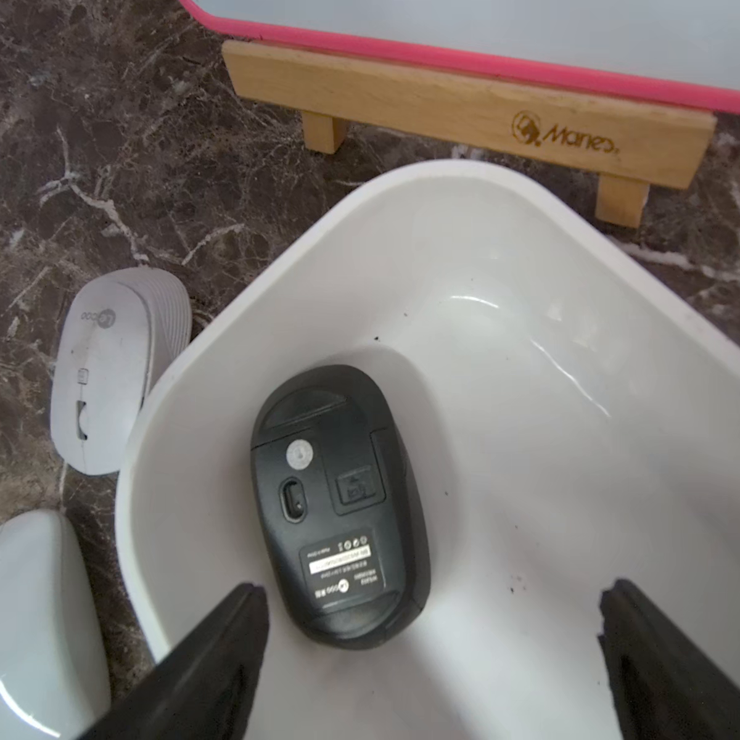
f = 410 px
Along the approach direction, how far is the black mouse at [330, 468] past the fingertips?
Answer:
roughly 5.9cm
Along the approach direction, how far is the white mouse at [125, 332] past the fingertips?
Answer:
roughly 11.8cm
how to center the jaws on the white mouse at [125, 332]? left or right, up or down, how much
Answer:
14.3cm left / 1.6cm up
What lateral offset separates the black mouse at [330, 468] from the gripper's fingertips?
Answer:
3.6cm left
